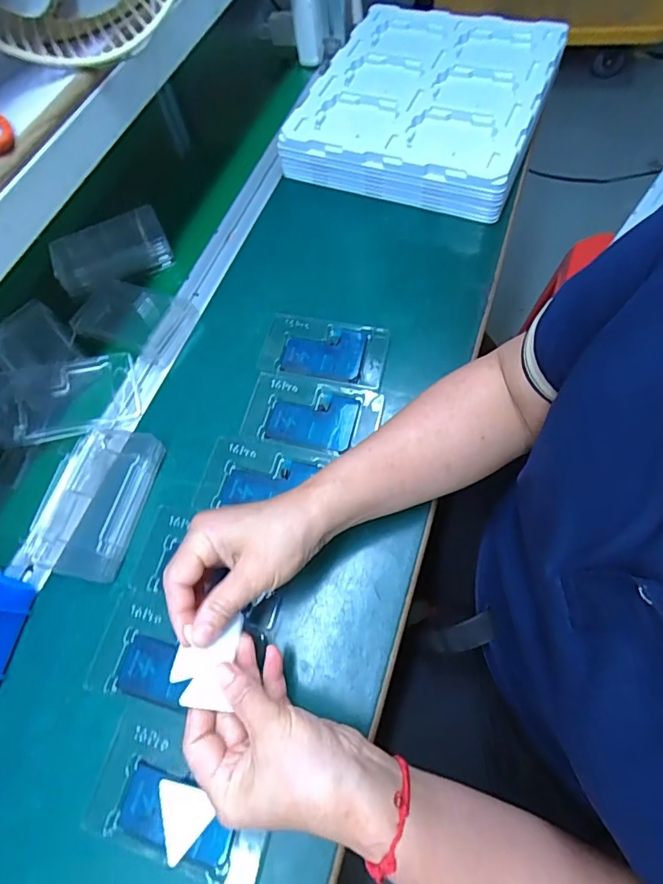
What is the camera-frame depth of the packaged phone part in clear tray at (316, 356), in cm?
50.1
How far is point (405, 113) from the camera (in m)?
0.606
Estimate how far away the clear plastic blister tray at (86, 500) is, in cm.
43.2
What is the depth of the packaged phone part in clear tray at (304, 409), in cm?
46.7
